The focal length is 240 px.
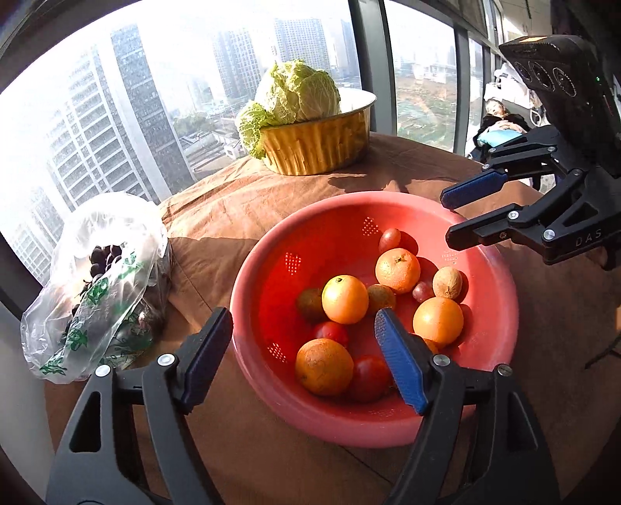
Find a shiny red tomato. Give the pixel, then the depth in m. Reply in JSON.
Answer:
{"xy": [368, 378], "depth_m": 0.128}

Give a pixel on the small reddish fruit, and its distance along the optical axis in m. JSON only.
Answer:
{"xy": [389, 239], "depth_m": 0.201}

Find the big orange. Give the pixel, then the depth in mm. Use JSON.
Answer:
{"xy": [345, 299], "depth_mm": 160}

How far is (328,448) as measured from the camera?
11.8 centimetres

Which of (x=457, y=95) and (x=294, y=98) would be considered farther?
(x=457, y=95)

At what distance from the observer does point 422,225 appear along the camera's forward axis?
0.621ft

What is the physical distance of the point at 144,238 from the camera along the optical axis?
8.63 inches

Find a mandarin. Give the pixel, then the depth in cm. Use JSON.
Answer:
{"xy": [397, 270], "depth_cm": 17.8}

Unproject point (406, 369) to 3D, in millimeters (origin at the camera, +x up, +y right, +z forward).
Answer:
(-44, 38, 74)

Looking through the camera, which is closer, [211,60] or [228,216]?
[228,216]

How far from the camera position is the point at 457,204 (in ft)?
0.521

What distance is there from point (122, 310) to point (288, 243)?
0.547 ft

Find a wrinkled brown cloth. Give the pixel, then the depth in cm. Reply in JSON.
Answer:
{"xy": [248, 202], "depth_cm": 34.3}

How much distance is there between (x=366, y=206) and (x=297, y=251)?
0.073 m

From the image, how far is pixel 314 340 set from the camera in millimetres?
135

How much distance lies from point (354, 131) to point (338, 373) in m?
0.328

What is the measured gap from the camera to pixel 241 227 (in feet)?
0.989

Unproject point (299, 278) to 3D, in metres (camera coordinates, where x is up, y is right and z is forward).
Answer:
(-0.025, -0.003, 0.205)

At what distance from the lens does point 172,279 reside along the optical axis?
25.5cm

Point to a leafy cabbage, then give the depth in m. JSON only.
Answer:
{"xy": [295, 92], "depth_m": 0.245}

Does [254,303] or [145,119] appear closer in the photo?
[254,303]

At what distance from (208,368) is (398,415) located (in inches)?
3.85

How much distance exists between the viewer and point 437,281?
6.43 inches
